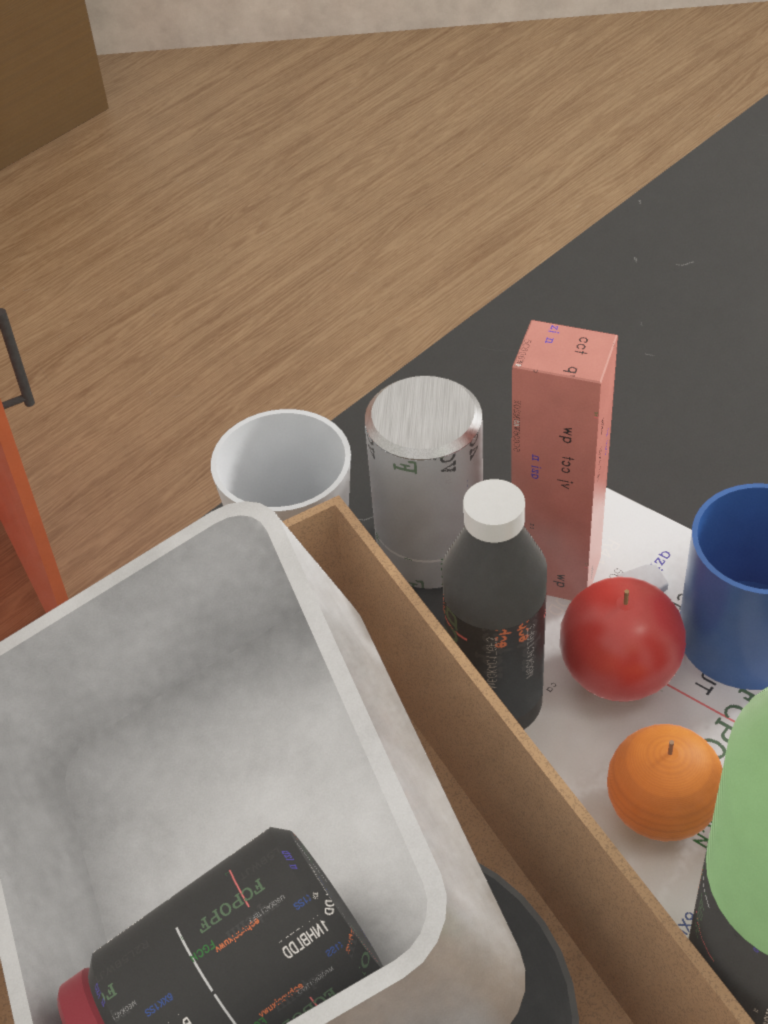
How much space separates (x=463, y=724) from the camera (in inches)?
30.71

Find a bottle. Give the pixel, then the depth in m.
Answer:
[499,597], 0.766 m

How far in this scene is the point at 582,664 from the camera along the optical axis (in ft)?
2.74

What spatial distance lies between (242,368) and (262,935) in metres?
1.82

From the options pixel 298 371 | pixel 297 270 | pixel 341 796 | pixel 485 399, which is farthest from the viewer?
pixel 297 270

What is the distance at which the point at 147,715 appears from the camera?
0.78 metres

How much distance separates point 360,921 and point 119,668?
0.594 ft

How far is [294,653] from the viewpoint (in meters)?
0.77

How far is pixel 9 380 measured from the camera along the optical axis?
93.53 inches

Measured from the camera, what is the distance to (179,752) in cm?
76.0

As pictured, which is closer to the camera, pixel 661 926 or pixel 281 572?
pixel 661 926

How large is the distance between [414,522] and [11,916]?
33.7 centimetres

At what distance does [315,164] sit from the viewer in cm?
270.5

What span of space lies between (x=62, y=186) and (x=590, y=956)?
2208 mm

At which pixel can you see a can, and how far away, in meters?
[422,471], 0.847 meters

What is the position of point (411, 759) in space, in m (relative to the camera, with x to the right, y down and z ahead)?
(0.012, 0.106, 0.658)

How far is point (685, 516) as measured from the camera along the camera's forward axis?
957 mm

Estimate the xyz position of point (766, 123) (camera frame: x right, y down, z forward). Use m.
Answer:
(0.306, -0.311, 1.227)
